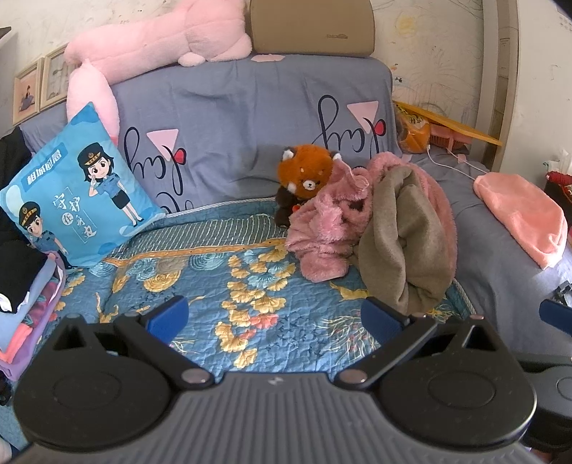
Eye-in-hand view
How far off is the pink plush toy at pixel x=159, y=33 from whoever took this picture? I need it in centimetres.
55.6
camera to the floral quilt at pixel x=249, y=285 distance pls
I need it in centimetres.
55.9
Now determine: the surface at x=476, y=173 or the surface at x=55, y=233, which is farther from the camera?
surface at x=476, y=173
What depth would a depth sensor at the camera report for the surface at x=362, y=56? I need it in centimetres.
68.3
I'd like the distance from the camera to the cartoon pillow at pixel x=76, y=191. I need it in centimetres.
55.1
How far does the pink plush toy at pixel x=159, y=33 sit from the cartoon pillow at pixel x=76, y=191? I need it in centimetres.
52.2
distance from camera to the surface at x=239, y=235? I need it in centimetres.
70.4
